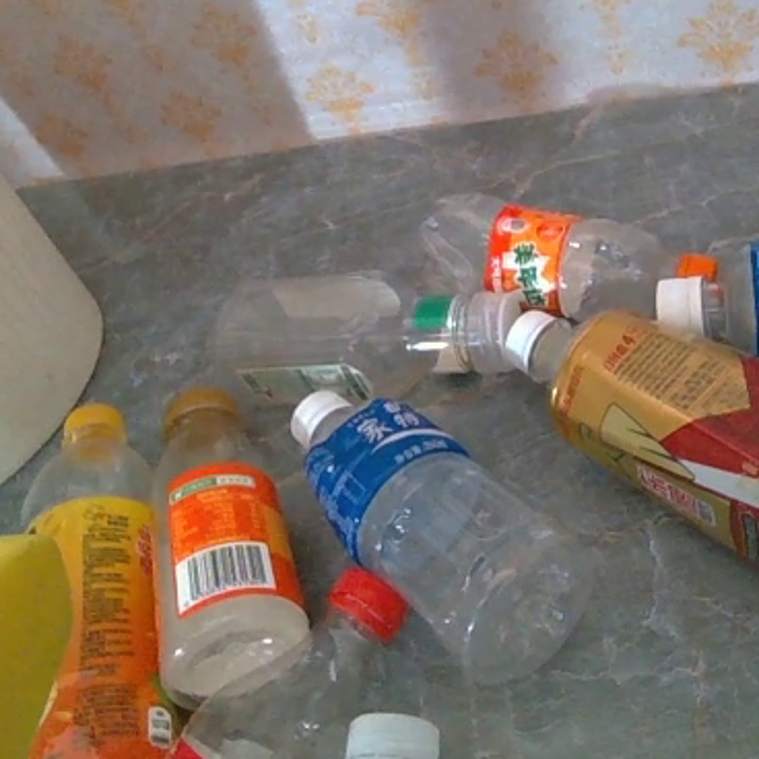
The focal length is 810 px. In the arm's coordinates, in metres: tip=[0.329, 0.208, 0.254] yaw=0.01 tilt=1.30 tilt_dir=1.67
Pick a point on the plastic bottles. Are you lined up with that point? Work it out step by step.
Plastic bottles: at (419, 504)
Spot straight below the gripper: below the picture
Gap right in the picture ≈ -0.075 m
Gap up in the picture ≈ 0.124 m
Picture right, in the arm's axes = (cos(yaw), sin(yaw)) = (cos(0.01), sin(0.01)) = (1.000, 0.010)
Picture up, in the arm's axes = (-sin(yaw), cos(yaw)) = (-0.010, 1.000)
Move = gap right × picture right + gap up × picture up = -0.075 × (1.000, 0.010) + 0.124 × (-0.010, 1.000) = (-0.076, 0.123) m
Goal = tip + move = (0.329, 0.208) + (-0.076, 0.123) = (0.253, 0.331) m
Distance to move = √((-0.076)² + 0.123²) = 0.145 m
Lined up (within 0.02 m)? 0.145 ≥ 0.02, so no
